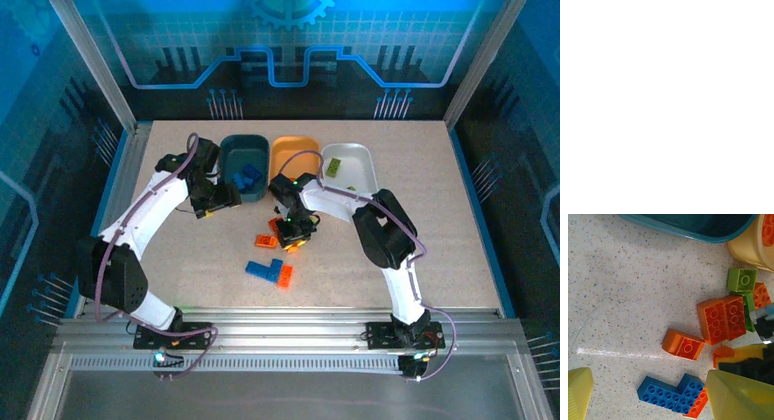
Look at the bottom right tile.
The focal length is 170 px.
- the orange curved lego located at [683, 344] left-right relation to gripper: right
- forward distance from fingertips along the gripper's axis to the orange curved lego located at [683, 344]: 0.130 m
